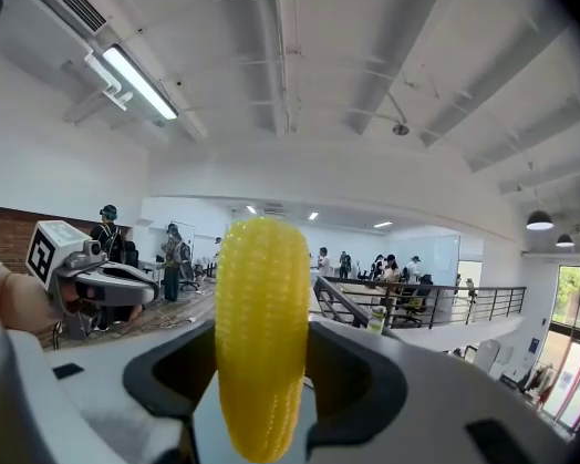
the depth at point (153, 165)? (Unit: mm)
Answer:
2651 mm
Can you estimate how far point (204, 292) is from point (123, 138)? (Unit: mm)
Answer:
3741 mm
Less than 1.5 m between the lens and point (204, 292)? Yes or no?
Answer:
no
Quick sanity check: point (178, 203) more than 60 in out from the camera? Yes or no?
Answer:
yes
